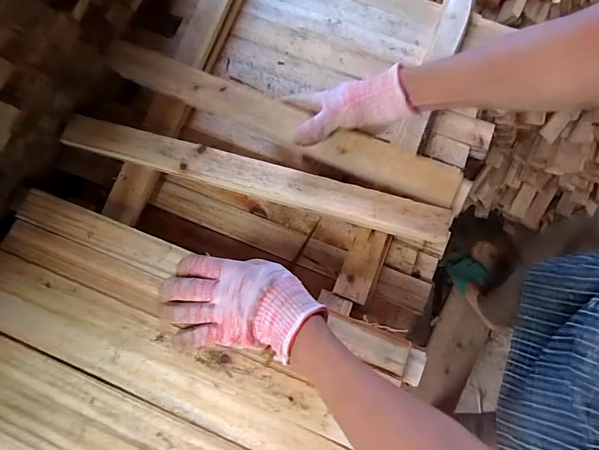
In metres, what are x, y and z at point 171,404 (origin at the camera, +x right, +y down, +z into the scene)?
(-0.138, 0.193, 0.419)

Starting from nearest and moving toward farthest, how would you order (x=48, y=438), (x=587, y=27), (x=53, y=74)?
(x=587, y=27) → (x=48, y=438) → (x=53, y=74)

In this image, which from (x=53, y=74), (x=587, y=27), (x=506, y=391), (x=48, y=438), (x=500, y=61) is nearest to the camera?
(x=587, y=27)

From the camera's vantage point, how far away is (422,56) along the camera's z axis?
563mm

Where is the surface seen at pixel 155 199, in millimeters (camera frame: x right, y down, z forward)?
(-201, -36, 544)

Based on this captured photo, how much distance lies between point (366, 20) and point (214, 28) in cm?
23.1

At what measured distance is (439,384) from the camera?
3.704 ft

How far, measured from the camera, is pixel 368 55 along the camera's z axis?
58.5 cm

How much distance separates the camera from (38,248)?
0.469 meters

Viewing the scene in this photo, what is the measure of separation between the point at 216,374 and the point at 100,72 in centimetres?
46.4

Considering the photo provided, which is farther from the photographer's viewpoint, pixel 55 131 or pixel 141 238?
pixel 55 131

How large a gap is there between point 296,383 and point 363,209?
0.213 metres

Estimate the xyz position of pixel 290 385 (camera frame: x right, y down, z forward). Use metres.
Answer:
(-0.009, 0.175, 0.424)

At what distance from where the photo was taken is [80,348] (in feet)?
1.435

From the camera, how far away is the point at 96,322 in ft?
1.465

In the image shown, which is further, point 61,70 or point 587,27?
point 61,70

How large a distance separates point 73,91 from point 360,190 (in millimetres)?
422

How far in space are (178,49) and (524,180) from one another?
3.137 ft

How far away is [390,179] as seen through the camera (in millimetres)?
491

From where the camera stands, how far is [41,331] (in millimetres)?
443

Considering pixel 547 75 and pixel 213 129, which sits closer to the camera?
pixel 547 75

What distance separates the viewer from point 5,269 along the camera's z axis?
46.2 centimetres

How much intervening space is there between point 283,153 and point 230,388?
31.0 cm
